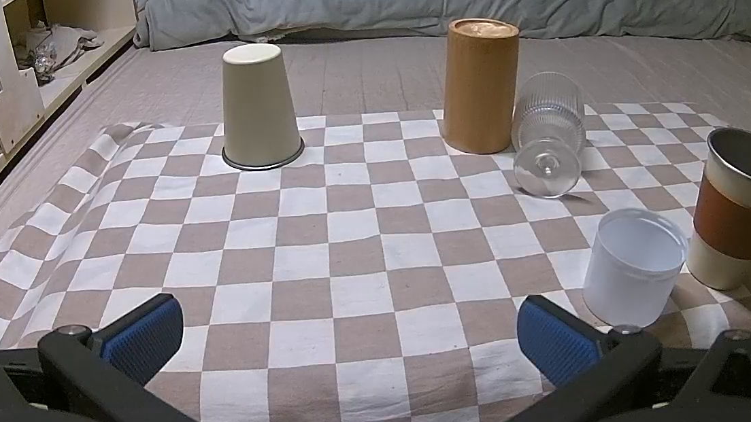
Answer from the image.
the checkered cloth at <349, 287> vs the brown cylinder at <481, 51> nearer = The checkered cloth.
distance camera to the beige cup at <749, 186> = 255 mm.
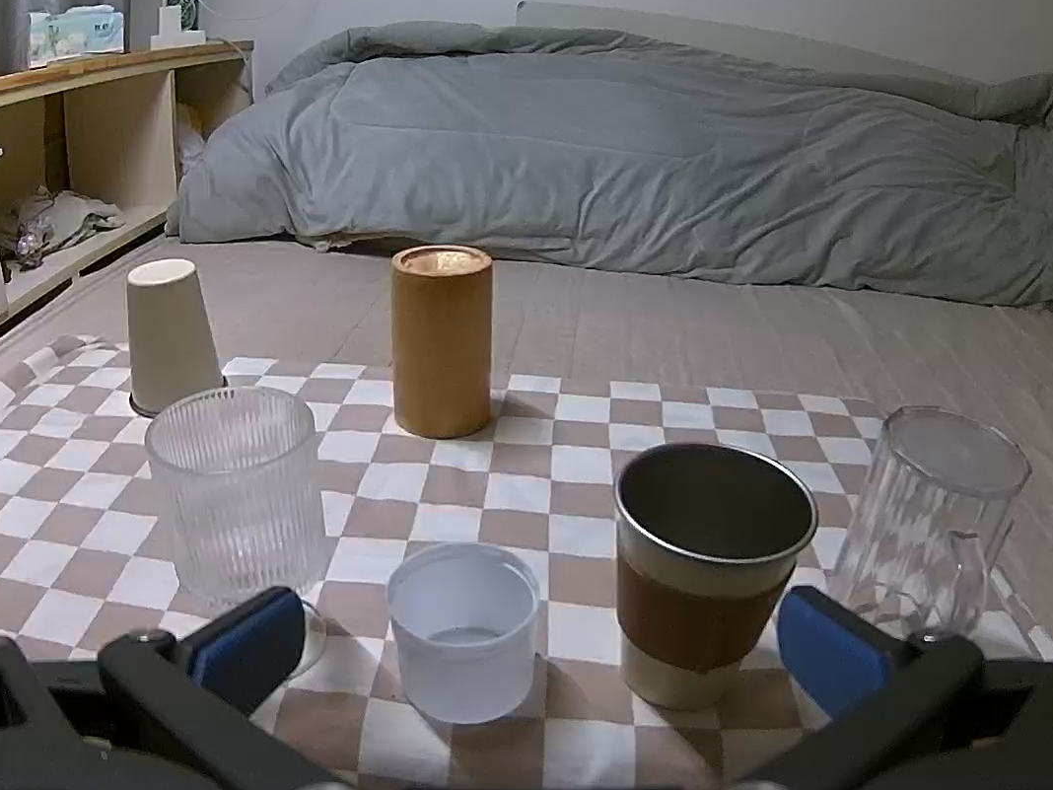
the grey duvet at <572, 146> vs the white plastic cup at <462, 605> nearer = The white plastic cup.
distance camera to the beige cup at <715, 525> = 325 mm.
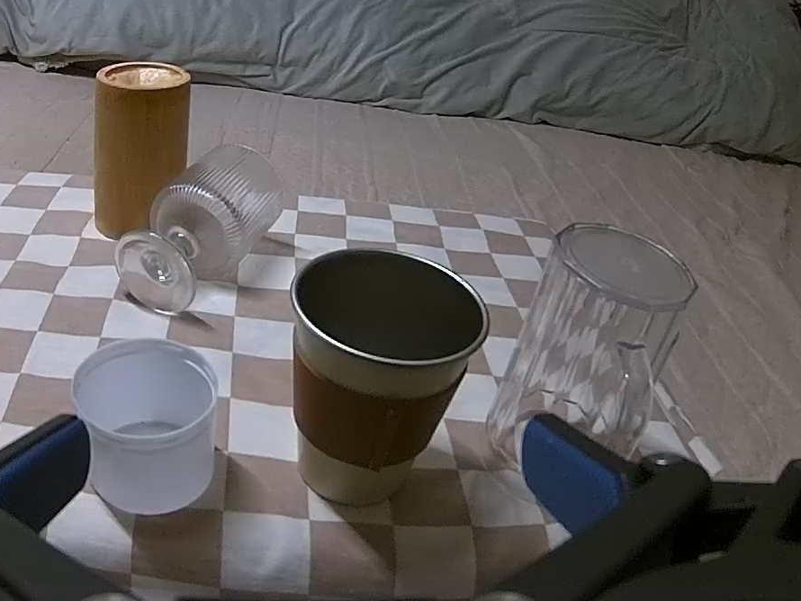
distance camera to the white plastic cup at <144, 399> = 312 mm.
